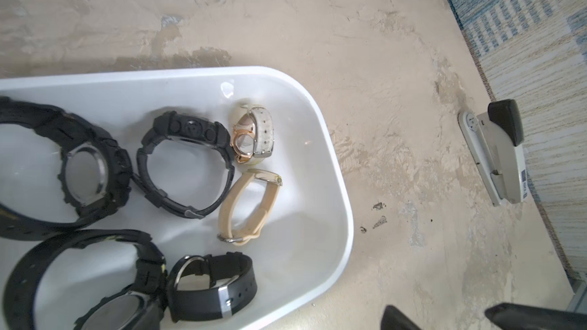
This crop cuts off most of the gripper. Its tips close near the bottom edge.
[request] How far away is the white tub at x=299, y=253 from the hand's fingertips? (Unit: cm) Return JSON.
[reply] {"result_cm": 12.3}
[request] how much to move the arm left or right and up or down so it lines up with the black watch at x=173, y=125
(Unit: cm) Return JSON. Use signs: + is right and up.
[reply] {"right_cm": -6.7, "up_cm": 5.3}
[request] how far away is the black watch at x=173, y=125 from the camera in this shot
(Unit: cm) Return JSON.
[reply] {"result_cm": 15.5}
